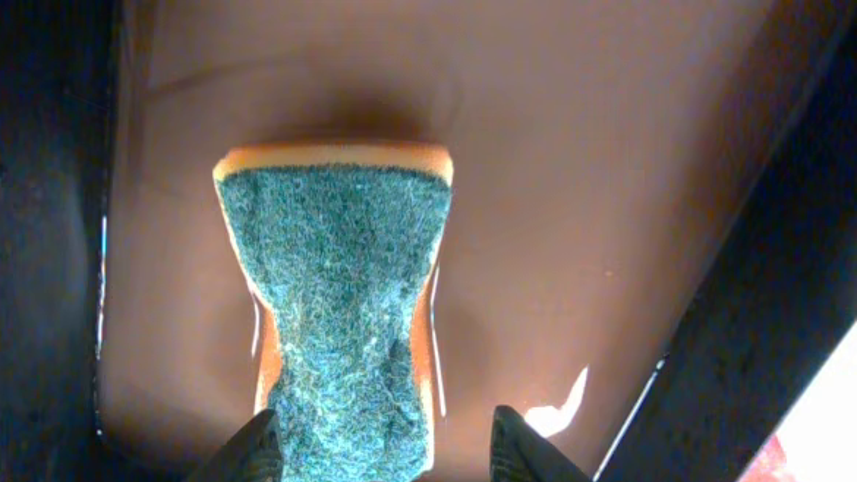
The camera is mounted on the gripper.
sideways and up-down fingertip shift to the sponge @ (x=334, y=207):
1.1 cm left, 3.8 cm up
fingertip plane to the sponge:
2.8 cm
